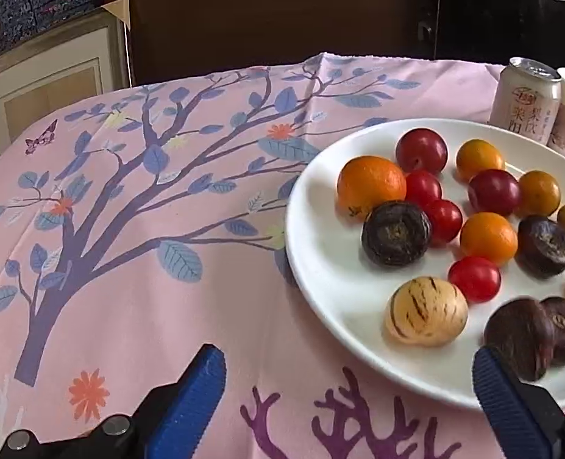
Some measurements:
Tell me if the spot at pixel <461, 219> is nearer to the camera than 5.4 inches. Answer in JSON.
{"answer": false}
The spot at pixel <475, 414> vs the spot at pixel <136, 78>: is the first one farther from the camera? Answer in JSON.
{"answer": false}
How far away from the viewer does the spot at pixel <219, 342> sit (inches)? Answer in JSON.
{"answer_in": 8.1}
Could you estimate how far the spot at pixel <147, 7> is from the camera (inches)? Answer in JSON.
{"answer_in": 34.8}
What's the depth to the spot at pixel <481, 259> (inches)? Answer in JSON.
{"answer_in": 7.3}
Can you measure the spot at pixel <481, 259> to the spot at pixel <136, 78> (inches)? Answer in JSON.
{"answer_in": 42.9}
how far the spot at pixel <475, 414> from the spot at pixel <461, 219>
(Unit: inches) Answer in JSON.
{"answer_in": 4.8}
